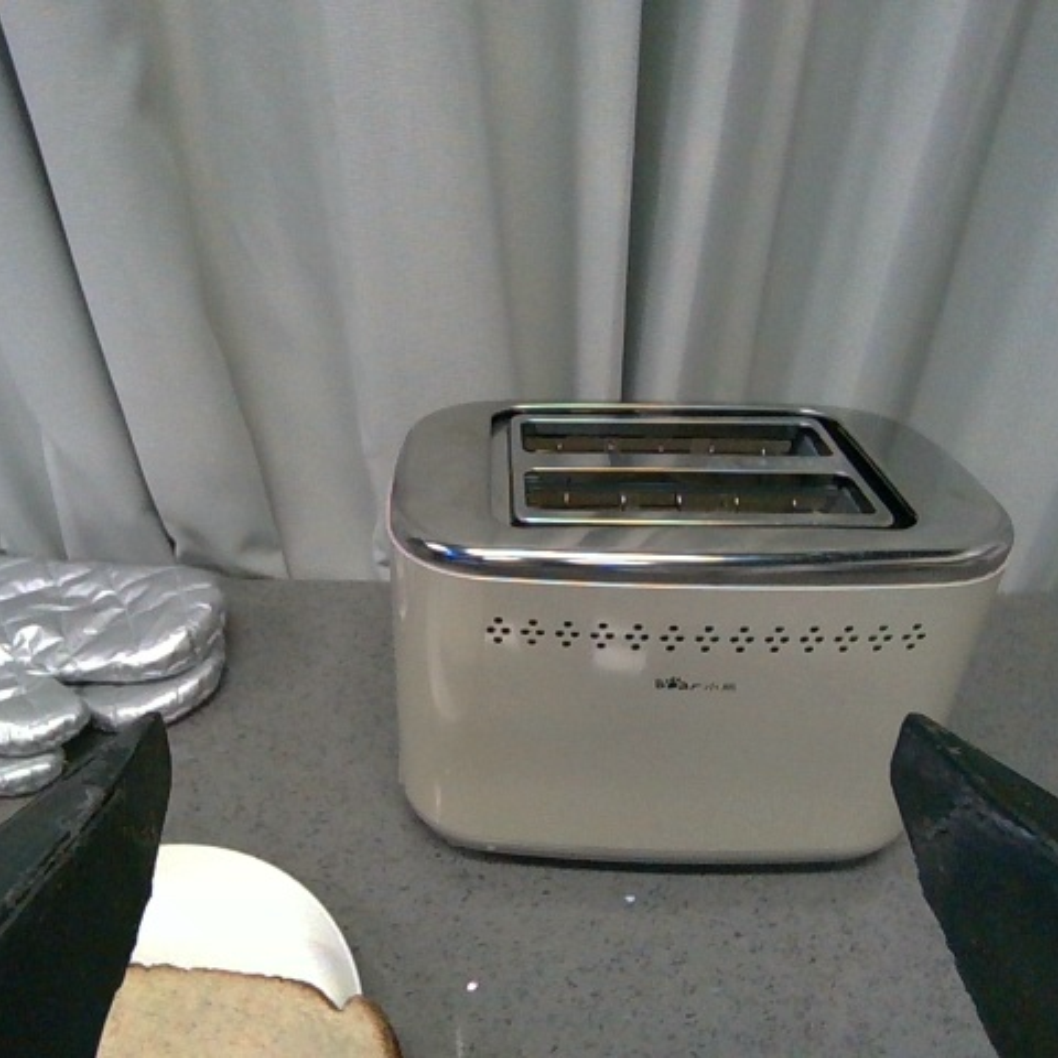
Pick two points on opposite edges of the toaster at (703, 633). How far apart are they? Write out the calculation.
Real size ≈ 23.0 cm
Edge pixels: (395, 629), (975, 638)
Apparent size = √((975 - 395)² + (638 - 629)²) = 580 px
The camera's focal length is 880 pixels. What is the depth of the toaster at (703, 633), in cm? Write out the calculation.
Depth = focal length · real size / apparent size = 880 · 23.0 / 580 = 34.9 cm
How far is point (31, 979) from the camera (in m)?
0.072
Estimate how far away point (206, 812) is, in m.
0.454
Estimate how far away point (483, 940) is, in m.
0.388
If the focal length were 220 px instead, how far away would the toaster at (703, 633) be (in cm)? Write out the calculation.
Depth = focal length · real size / apparent size = 220 · 23.0 / 580 = 8.7 cm
